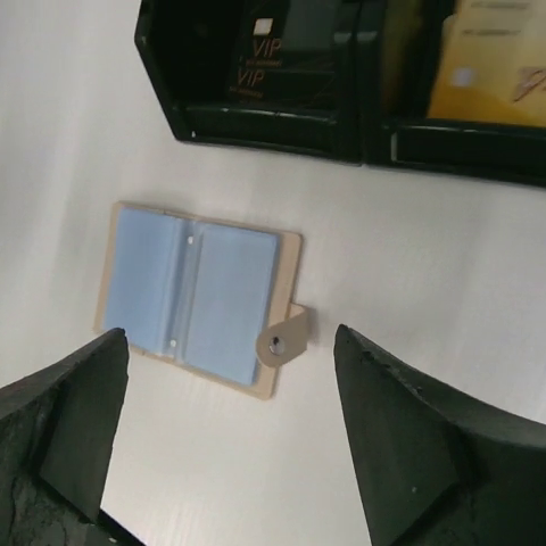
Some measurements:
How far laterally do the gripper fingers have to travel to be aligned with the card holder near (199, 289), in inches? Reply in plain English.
The left/right gap between the gripper fingers and the card holder near (199, 289) measures 1.0 inches to the left.
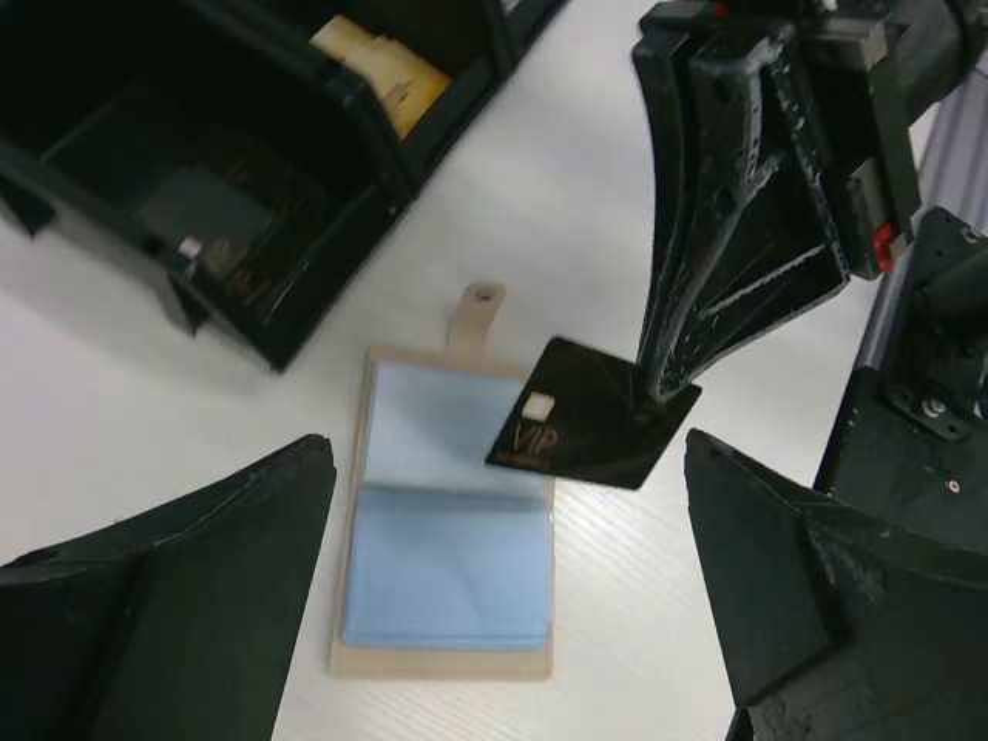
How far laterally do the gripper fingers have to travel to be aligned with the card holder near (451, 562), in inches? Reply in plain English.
The left/right gap between the gripper fingers and the card holder near (451, 562) measures 1.0 inches to the left.
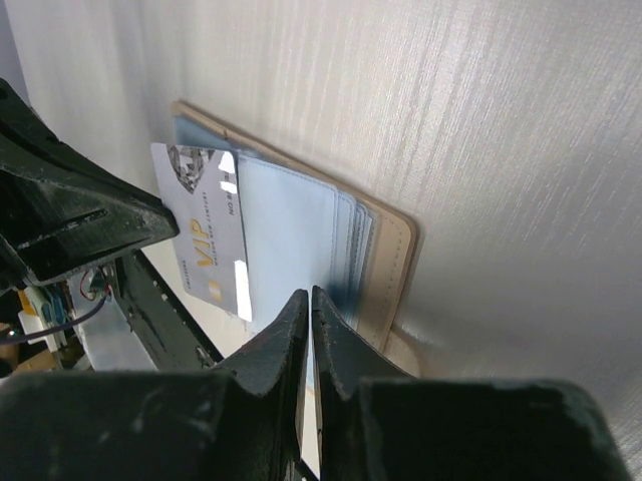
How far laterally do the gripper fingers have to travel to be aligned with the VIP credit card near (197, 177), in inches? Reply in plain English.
The left/right gap between the gripper fingers and the VIP credit card near (197, 177) measures 2.1 inches to the left.
